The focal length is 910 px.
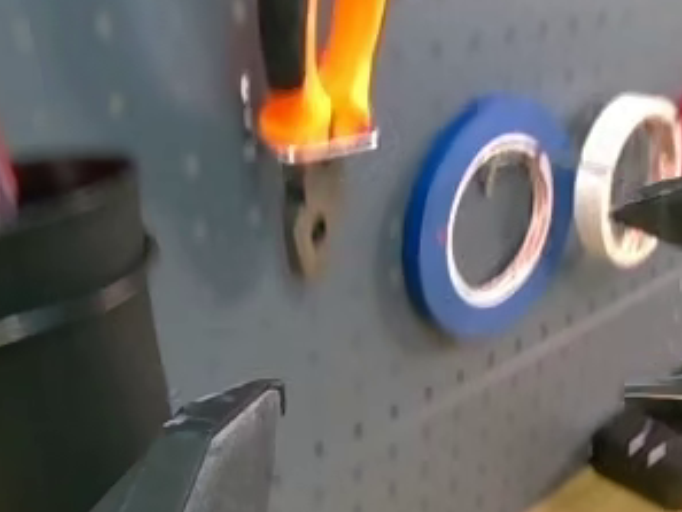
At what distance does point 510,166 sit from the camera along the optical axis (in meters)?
0.444

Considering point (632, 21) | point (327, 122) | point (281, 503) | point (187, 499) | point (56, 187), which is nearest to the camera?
point (187, 499)

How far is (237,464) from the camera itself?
108 millimetres

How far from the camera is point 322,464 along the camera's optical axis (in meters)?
0.416

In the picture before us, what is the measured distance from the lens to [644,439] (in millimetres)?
579

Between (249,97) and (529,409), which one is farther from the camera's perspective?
(529,409)

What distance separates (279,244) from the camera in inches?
14.33

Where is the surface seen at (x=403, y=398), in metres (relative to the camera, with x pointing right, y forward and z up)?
(0.030, 0.443, -0.070)

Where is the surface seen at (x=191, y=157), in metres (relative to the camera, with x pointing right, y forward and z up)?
(-0.050, 0.327, 0.033)

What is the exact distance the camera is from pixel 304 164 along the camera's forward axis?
12.84 inches

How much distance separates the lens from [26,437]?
7.62 inches

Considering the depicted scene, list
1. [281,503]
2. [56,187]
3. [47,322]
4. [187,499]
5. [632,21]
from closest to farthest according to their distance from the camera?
1. [187,499]
2. [47,322]
3. [56,187]
4. [281,503]
5. [632,21]

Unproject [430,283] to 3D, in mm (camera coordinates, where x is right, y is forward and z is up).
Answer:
(41, 411, -12)

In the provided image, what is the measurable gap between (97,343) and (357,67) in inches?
6.50

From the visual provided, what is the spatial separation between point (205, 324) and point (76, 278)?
0.160 meters

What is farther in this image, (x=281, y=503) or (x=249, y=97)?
(x=281, y=503)

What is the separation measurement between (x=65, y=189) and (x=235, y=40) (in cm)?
10.3

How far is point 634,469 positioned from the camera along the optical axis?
56.6 centimetres

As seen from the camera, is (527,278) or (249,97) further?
(527,278)

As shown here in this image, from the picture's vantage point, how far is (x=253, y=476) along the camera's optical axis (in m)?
0.114

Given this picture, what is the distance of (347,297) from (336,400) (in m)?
0.049

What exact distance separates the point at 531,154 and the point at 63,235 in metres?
0.301

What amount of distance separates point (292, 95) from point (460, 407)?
0.229 metres
